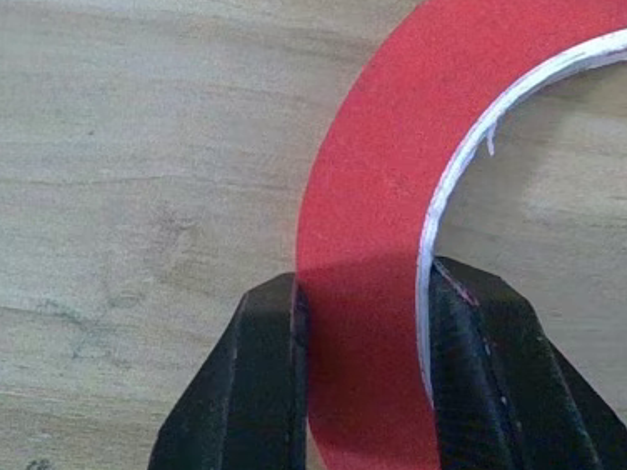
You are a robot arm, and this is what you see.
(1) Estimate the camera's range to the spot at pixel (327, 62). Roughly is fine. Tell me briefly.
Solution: From the lens, the spot at pixel (327, 62) is about 4 in away.
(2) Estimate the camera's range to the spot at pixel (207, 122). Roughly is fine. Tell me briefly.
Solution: From the lens, the spot at pixel (207, 122) is about 4 in away.
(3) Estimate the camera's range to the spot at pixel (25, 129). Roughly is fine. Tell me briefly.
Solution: From the lens, the spot at pixel (25, 129) is about 4 in away.
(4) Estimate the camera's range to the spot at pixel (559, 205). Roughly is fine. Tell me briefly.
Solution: From the lens, the spot at pixel (559, 205) is about 4 in away.
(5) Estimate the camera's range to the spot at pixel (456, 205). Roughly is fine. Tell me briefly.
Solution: From the lens, the spot at pixel (456, 205) is about 4 in away.
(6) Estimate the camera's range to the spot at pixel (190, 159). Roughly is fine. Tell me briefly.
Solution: From the lens, the spot at pixel (190, 159) is about 4 in away.
